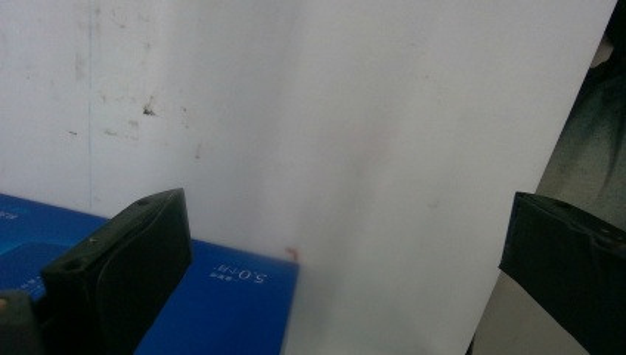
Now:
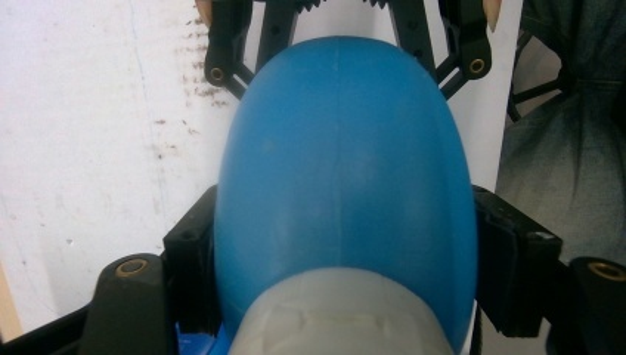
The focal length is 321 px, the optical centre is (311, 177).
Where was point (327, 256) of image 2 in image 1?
out of view
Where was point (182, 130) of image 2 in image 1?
out of view
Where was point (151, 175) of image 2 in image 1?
[79, 15]
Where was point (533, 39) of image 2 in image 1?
hidden
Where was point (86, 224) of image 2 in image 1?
out of view
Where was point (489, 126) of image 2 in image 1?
[582, 33]
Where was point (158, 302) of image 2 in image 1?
on the gripper
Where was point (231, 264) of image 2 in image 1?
moved
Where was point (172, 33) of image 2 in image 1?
out of view
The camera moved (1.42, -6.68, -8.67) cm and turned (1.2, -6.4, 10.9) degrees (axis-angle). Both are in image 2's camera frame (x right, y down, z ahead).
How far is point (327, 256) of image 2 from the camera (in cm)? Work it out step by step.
Same point in image 1: out of view, so can't triangulate
Depth by eye ≈ 6.4 cm
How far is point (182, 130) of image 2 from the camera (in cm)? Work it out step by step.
Same point in image 1: out of view, so can't triangulate
Depth by eye ≈ 28.3 cm
